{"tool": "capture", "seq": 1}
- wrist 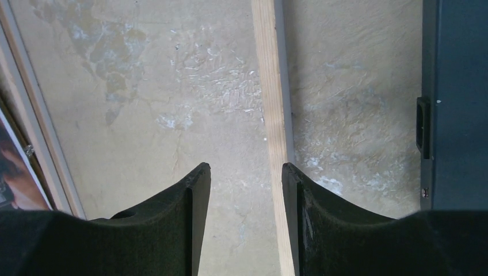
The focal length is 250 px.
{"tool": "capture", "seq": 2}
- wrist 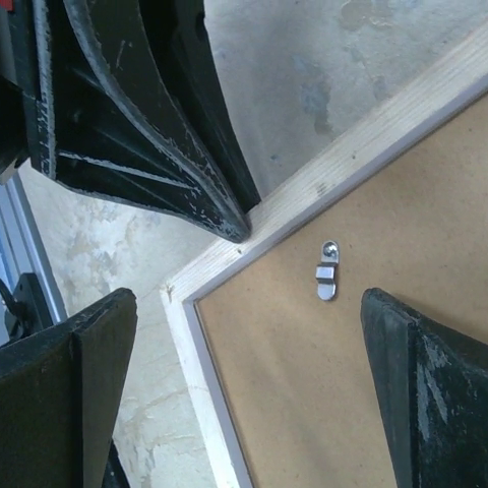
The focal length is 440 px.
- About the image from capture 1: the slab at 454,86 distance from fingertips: 11.1 cm.
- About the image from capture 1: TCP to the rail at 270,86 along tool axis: 5.4 cm.
